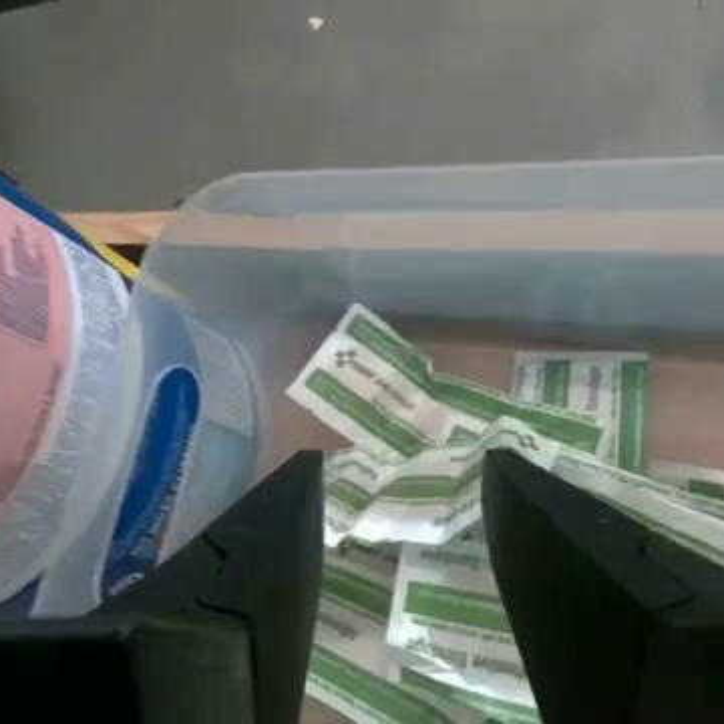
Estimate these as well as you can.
Suppose the image is a map with north at the top. Is the green-and-white strip @ (590,383) north of the green-striped strip @ (433,602)?
Answer:
yes
In a copy of this image mirrored left-to-right, is the green-striped strip @ (433,602) to the left or right of the green-and-white strip @ (590,383)?
Answer:
right
Counting objects from the left edge of the photo, would the green-and-white strip @ (590,383) be counted before the green-striped strip @ (433,602)?
Answer:
no
